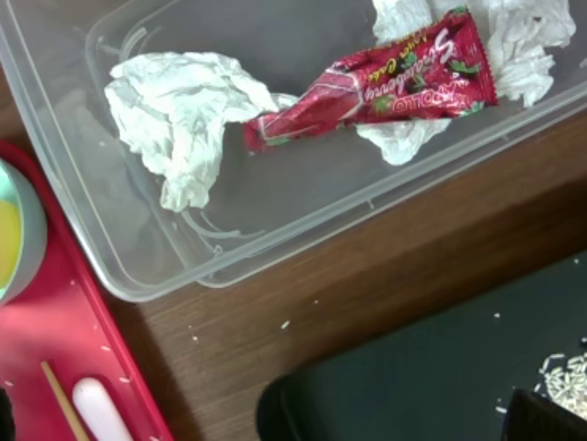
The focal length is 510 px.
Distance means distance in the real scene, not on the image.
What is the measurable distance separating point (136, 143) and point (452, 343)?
0.217m

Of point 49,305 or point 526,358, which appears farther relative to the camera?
point 49,305

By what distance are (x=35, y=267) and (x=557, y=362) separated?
1.028 feet

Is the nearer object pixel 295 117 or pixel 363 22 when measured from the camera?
pixel 295 117

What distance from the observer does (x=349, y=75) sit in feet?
0.921

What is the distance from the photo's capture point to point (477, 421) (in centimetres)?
29.7

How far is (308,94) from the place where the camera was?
28.4 cm

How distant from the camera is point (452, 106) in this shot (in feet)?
0.900

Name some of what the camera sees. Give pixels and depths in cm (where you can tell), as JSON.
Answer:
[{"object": "red wrapper", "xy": [379, 84], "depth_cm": 27.9}, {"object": "clear tub", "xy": [57, 37]}]

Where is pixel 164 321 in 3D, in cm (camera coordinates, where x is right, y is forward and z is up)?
(-8.1, 31.6, -6.3)

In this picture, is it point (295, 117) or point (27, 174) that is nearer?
point (295, 117)

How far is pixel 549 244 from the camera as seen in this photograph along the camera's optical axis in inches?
11.83

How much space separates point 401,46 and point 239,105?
94 mm

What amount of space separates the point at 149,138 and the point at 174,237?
6.1 centimetres

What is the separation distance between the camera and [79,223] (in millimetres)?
218

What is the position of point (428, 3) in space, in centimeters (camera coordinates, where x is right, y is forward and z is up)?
(7.4, 28.8, 11.9)

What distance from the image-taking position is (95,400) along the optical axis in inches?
12.28

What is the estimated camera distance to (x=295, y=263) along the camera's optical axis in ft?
1.022
